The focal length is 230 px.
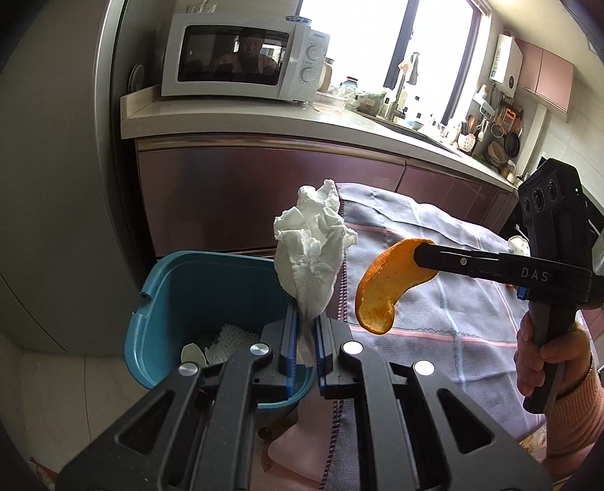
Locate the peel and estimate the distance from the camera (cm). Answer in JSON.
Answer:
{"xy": [389, 287], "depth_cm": 15.1}

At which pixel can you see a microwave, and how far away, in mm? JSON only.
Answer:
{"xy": [242, 57], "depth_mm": 443}

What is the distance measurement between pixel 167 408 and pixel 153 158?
46.9cm

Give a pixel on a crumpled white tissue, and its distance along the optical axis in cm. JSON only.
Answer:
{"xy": [312, 249], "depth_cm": 10.7}

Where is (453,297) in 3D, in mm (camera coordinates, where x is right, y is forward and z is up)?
(193, 250, -69)

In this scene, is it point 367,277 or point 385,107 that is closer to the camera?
point 367,277

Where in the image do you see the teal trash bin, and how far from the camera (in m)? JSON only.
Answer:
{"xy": [151, 298], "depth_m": 0.221}

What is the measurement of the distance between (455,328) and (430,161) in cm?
65.5

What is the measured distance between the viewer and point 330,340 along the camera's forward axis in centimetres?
8.7

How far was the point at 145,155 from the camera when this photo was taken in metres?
0.359

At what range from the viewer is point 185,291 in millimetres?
290

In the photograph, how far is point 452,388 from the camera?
2.03 inches

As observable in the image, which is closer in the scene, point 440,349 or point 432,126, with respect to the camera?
point 440,349

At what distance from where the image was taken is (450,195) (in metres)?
0.853

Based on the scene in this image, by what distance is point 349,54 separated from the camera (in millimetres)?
900

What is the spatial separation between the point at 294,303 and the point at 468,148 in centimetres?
199.3

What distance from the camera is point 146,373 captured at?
0.159 meters

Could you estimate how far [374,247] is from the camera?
0.281 metres

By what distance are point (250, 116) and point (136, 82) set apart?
29.6 centimetres

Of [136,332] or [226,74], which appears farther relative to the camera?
[226,74]

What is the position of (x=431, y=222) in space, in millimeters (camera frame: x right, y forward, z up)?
(221, 360, 38)
